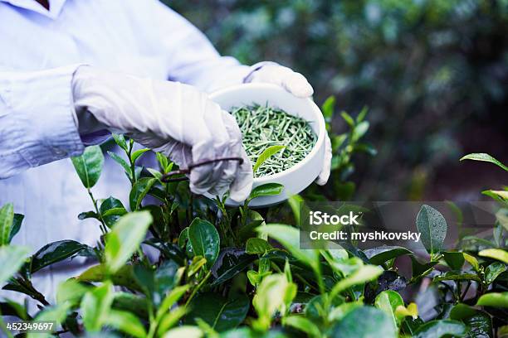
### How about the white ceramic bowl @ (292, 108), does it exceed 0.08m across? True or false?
True

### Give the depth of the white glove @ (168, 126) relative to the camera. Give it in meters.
0.710m

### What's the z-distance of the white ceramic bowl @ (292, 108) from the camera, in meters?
0.853m

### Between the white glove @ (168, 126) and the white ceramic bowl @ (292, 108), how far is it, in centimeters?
18.7cm

